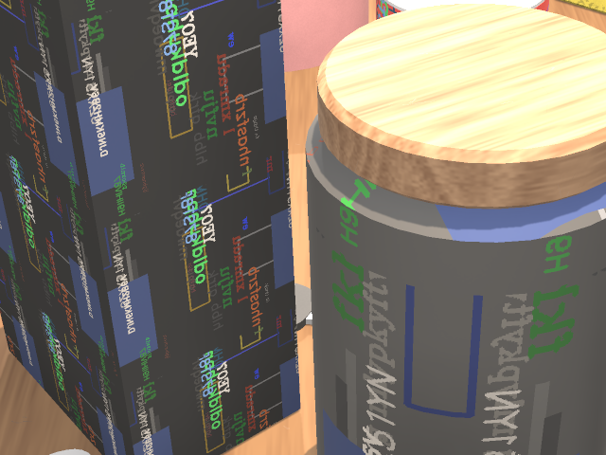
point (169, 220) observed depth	13 in
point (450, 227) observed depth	10 in
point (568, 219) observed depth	10 in
